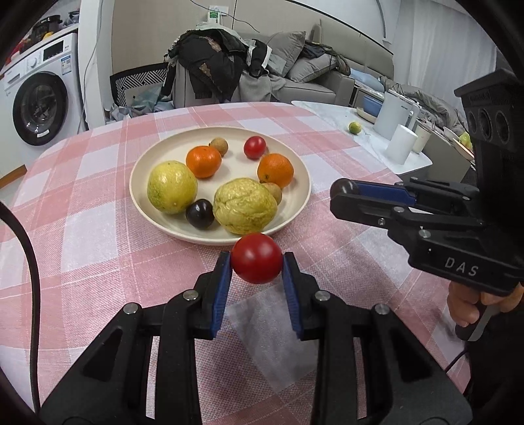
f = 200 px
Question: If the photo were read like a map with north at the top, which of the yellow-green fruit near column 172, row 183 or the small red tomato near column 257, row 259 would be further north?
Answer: the yellow-green fruit

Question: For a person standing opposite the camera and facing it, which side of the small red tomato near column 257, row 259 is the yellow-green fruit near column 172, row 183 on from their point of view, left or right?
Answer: right

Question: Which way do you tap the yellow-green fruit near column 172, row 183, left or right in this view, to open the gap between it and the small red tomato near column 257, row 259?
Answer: left

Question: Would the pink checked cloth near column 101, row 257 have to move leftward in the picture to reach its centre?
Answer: no

